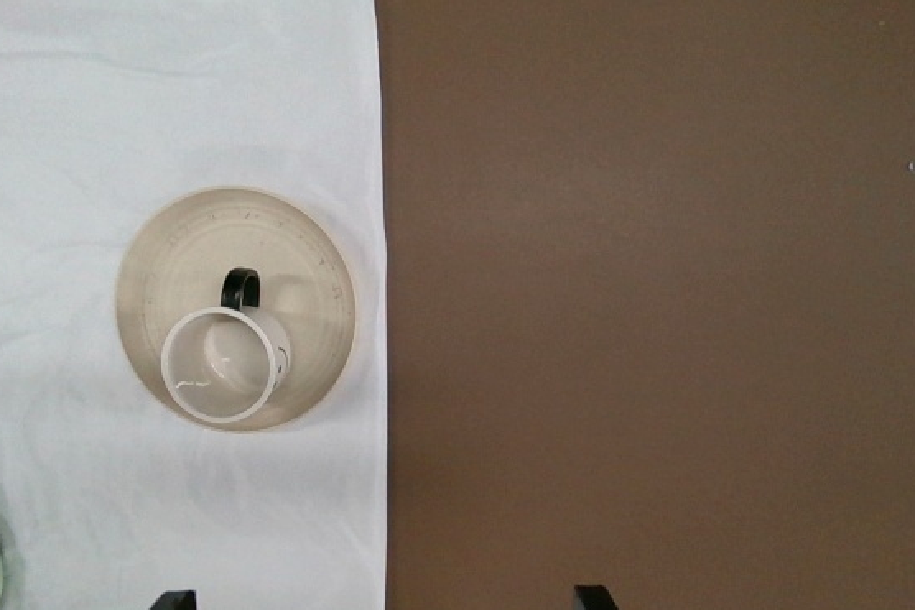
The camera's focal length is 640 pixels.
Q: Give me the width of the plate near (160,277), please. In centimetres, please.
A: ~22.9 cm
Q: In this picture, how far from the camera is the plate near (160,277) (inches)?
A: ~23.6 in
